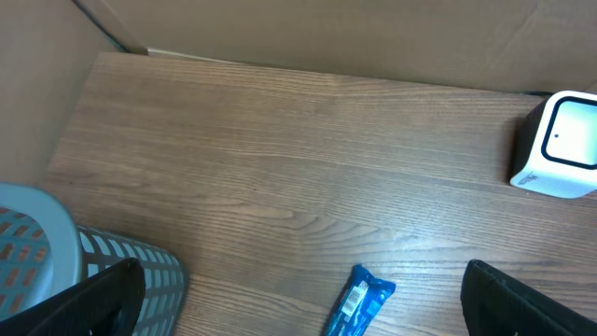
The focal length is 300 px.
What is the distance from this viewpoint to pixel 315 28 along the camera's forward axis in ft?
1.560

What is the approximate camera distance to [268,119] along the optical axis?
53.5 centimetres

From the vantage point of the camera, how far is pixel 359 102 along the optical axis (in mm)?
523

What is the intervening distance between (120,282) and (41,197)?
0.655 ft

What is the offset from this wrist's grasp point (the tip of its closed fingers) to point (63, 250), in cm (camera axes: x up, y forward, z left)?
(-2.1, 10.7, 15.9)

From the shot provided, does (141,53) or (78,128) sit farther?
(141,53)

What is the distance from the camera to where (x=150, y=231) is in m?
0.499

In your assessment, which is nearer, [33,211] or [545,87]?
[33,211]

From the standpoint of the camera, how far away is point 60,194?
1.781 ft

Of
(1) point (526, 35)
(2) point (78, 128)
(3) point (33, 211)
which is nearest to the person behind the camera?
(3) point (33, 211)

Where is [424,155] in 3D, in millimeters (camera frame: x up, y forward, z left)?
(22, 481, -199)

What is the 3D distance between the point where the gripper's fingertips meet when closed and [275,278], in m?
0.381

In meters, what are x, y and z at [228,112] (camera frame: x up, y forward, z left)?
(0.103, 0.550, 0.130)

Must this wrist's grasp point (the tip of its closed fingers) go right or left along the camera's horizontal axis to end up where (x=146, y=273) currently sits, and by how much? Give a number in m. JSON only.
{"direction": "left", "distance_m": 0.044}

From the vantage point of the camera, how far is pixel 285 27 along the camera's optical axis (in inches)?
19.28

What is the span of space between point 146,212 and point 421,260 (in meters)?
0.444

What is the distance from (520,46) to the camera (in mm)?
408

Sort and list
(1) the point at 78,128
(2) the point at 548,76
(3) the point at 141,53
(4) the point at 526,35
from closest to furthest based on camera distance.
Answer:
(4) the point at 526,35 → (2) the point at 548,76 → (1) the point at 78,128 → (3) the point at 141,53

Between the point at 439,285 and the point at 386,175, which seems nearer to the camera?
the point at 439,285

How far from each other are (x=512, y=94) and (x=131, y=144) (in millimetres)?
668

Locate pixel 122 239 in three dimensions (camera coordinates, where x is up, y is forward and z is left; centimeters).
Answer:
(-7.5, 32.1, 18.9)

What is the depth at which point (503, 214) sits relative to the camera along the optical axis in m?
0.439

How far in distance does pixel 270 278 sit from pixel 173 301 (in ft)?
0.447

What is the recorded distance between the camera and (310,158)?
0.503 meters

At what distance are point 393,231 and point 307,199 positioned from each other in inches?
5.46

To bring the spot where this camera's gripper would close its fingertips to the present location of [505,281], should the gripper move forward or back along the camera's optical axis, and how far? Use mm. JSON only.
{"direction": "back", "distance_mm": 22}

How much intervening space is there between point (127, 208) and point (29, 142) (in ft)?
0.798
